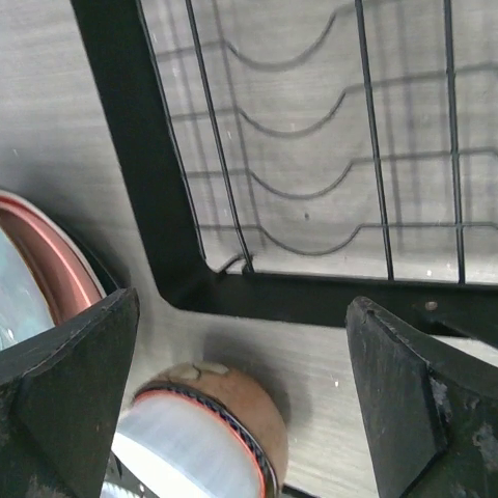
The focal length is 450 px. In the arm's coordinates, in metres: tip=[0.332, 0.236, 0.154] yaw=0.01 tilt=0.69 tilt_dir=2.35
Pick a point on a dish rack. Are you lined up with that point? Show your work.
Dish rack: at (187, 149)
Going straight down, the gripper lands at: (363, 199)
Offset right in the picture ≈ -0.123 m
Offset up in the picture ≈ 0.017 m
Picture right, in the arm's axes = (cos(yaw), sin(yaw)) = (cos(0.01), sin(0.01)) = (1.000, 0.010)
Picture up, in the arm's axes = (-sin(yaw), cos(yaw)) = (-0.010, 1.000)
Move = offset right * picture right + offset up * picture up = -0.123 * (1.000, 0.010) + 0.017 * (-0.010, 1.000) = (-0.123, 0.016) m
Target = tip + move = (0.332, 0.236) + (-0.123, 0.016) = (0.209, 0.252) m
Length of the move = sqrt((-0.123)^2 + 0.016^2) = 0.124 m
Lined up (within 0.02 m)? 0.124 >= 0.02, so no
